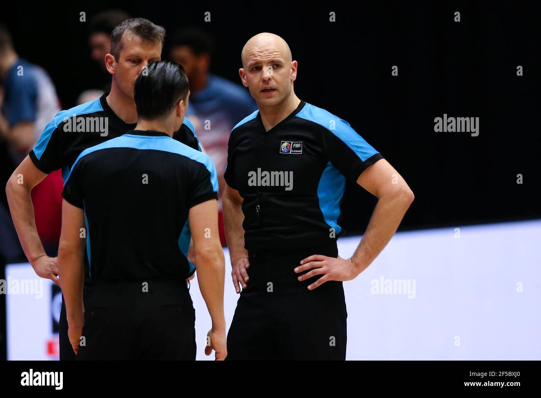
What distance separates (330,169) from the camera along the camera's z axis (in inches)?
234

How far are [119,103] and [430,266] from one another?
10.6ft

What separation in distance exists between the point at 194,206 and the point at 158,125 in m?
0.34

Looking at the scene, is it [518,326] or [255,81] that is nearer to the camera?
[255,81]

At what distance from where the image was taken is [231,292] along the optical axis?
8.41 m

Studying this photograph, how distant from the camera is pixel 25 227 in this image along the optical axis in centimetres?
623

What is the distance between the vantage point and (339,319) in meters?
5.93

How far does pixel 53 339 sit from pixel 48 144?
2.55m

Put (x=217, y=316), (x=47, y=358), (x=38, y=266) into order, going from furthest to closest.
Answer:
(x=47, y=358) > (x=38, y=266) > (x=217, y=316)

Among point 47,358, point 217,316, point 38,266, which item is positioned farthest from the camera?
point 47,358

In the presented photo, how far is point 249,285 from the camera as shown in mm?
6055

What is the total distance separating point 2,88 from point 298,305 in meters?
4.53

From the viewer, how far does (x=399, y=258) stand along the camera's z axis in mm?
8625

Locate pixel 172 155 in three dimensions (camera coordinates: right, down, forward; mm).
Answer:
(-350, -156, 4973)

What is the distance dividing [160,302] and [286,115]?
4.53 feet

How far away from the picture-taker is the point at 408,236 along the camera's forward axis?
8.59 m

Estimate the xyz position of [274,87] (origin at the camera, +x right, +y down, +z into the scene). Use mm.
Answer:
(18, -469, 5871)

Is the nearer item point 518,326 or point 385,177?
point 385,177

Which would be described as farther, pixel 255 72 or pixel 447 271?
pixel 447 271

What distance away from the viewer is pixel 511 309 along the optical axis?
8750 millimetres

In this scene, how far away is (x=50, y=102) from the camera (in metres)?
9.62

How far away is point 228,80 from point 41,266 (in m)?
4.04

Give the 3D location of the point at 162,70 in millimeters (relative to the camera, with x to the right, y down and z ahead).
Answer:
(-396, -473, 5125)
